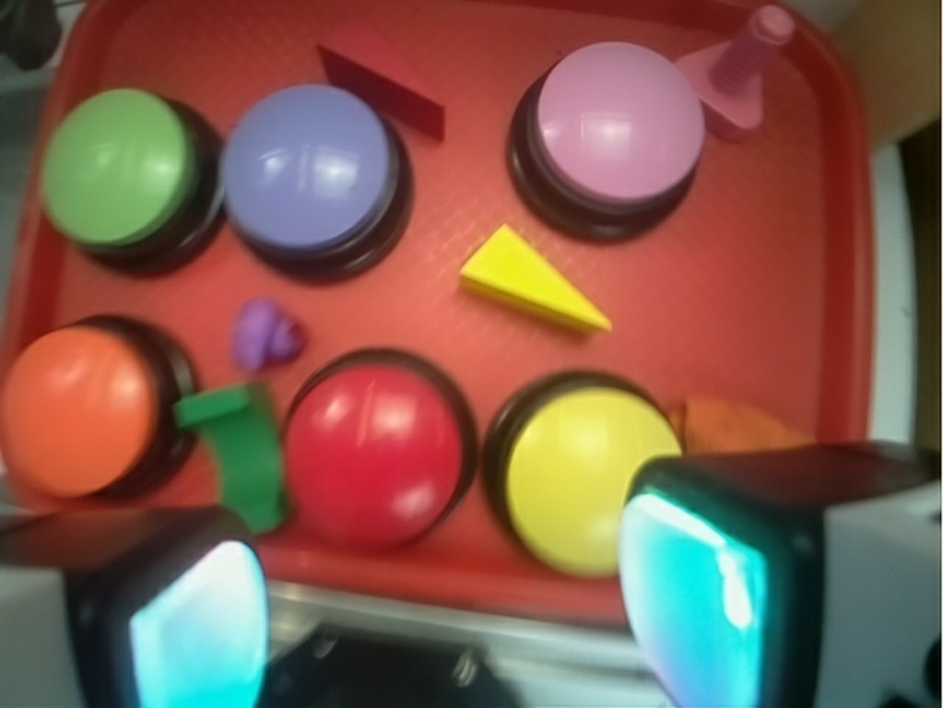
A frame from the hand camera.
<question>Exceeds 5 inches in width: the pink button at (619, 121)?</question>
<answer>Nope.</answer>
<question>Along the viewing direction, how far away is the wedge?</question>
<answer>I'd say 7.8 inches.</answer>
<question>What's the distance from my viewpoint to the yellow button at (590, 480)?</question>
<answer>Maybe 7.2 inches.</answer>
